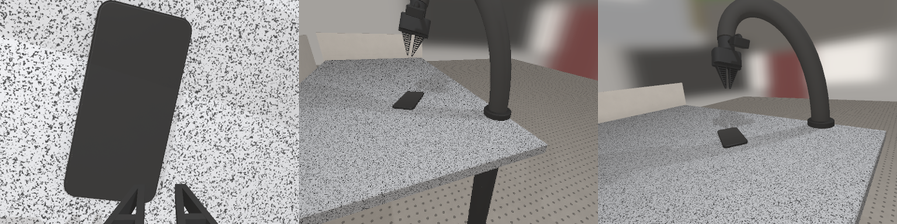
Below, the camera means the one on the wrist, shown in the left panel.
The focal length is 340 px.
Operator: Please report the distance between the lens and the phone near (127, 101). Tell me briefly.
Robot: 27.7 centimeters, roughly.
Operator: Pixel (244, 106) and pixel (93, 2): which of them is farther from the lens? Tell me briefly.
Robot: Pixel (244, 106) is the more distant one.
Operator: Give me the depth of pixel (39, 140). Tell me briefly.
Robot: Maybe 27.8 centimeters.
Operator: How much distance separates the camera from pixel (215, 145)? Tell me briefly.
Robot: Its depth is about 31.0 centimeters.
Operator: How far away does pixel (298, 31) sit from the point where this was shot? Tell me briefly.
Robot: Maybe 30.3 centimeters.
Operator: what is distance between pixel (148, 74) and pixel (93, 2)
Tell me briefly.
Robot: It's about 7.1 centimeters.
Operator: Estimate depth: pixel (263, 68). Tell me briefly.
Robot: That's 30.4 centimeters.
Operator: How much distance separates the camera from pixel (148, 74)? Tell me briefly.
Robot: The depth is 27.6 centimeters.
